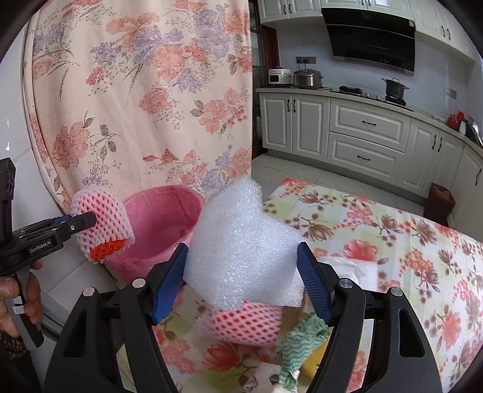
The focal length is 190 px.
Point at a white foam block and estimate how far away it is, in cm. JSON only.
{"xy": [242, 254], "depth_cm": 9.9}
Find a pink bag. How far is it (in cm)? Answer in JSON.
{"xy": [163, 214], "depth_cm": 46.7}
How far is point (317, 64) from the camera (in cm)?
157.7
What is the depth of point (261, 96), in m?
1.736
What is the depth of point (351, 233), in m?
0.344
